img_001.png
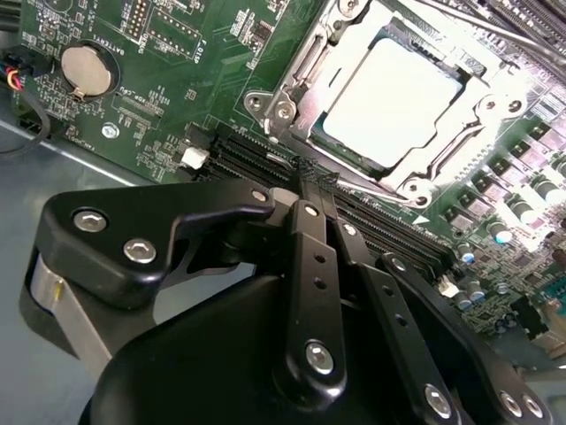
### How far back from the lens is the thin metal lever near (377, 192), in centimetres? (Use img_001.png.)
17.1 cm

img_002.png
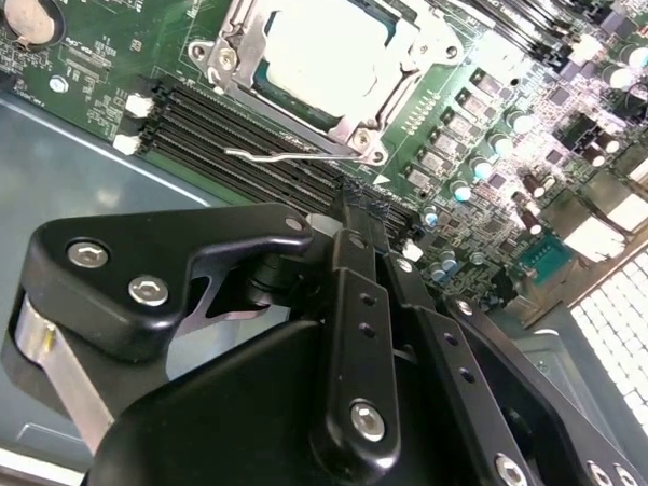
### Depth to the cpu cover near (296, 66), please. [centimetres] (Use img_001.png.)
13.7 cm

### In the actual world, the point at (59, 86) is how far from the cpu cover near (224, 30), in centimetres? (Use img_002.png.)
8.6 cm

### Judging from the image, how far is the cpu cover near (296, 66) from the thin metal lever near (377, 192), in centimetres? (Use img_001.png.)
7.1 cm

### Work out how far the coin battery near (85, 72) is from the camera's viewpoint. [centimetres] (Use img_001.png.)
14.2 cm

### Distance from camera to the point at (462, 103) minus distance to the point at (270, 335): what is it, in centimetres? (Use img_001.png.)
6.7 cm

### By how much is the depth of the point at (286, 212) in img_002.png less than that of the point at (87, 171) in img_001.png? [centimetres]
4.9 cm

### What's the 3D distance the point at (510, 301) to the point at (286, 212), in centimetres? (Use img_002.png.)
16.0 cm

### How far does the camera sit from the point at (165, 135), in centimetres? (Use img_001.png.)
16.2 cm

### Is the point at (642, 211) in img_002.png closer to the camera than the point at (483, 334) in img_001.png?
yep

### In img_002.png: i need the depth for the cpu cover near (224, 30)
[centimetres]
17.5 cm

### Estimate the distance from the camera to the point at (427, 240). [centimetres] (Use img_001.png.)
18.6 cm

